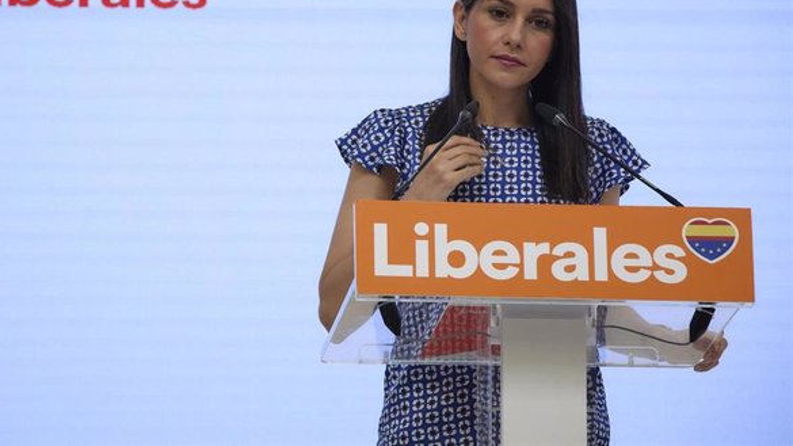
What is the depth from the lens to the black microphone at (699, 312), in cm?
562.0
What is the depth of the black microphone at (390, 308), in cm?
563.4
